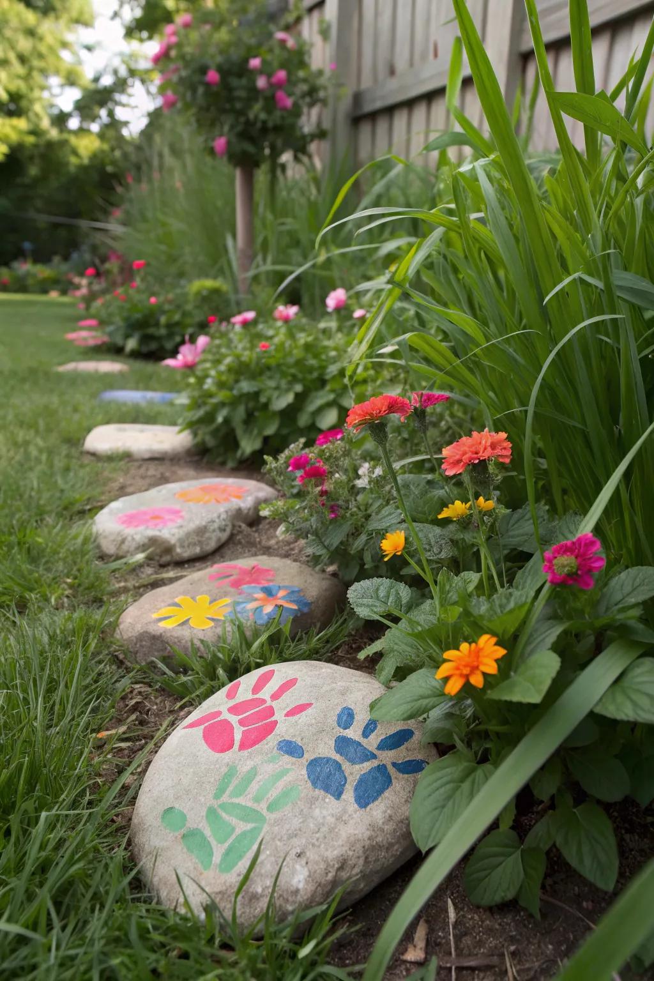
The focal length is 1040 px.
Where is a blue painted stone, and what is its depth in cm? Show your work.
Position in the image: (135, 395)
Endpoints: (98, 395), (177, 396)
Span in pixels = √((177 - 98)² + (396 - 395)²) = 79 px
Actual span ≈ 27.8 cm
Distance = focal length · actual span / span in pixels = 1040 · 27.8 / 79 = 366.0 cm
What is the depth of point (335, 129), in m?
4.453
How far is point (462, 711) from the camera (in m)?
1.310
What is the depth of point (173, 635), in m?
1.688
